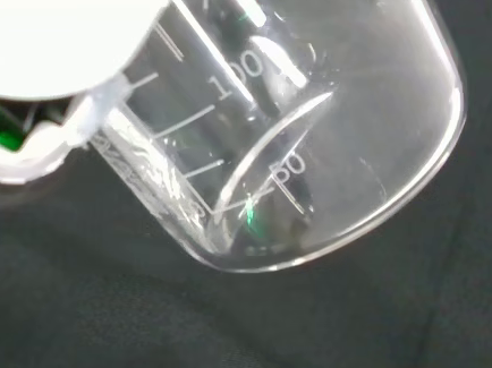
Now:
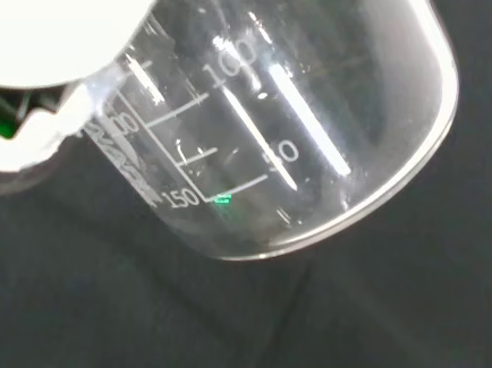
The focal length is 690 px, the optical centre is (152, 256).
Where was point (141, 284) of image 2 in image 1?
[223, 346]
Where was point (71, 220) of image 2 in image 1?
[133, 280]
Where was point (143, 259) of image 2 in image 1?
[221, 318]
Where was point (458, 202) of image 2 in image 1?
out of view
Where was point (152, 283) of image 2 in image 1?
[236, 344]
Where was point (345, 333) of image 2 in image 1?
out of view
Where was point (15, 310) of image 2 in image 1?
out of view
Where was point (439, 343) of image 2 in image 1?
out of view
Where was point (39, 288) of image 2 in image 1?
[104, 356]
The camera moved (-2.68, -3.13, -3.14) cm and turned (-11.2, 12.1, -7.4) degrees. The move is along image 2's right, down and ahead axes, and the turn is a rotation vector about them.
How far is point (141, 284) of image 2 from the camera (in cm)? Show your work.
In image 1: (223, 346)
Lens distortion: small
Without the rotation = (223, 346) rotated by (11.2, -12.1, 7.4) degrees = (73, 209)
Disparity in y = 209 - 284 = -75 px
Pixels from centre = 209 - 256 = -47 px
Depth = (focal length * move down - pixels from centre * move ahead) / disparity = (690 * (-3.13) - (-47) * (-3.14)) / (-75) = (-2159.7 - 147.58) / (-75) = -2307.28 / (-75) = 30.8 cm
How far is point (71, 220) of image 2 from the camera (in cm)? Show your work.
In image 1: (133, 280)
Lens distortion: small
Without the rotation = (133, 280) rotated by (11.2, -12.1, 7.4) degrees = (-11, 130)
Disparity in y = 130 - 220 = -90 px
Pixels from centre = 130 - 256 = -126 px
Depth = (focal length * move down - pixels from centre * move ahead) / disparity = (690 * (-3.13) - (-126) * (-3.14)) / (-90) = (-2159.7 - 395.64) / (-90) = -2555.34 / (-90) = 28.4 cm
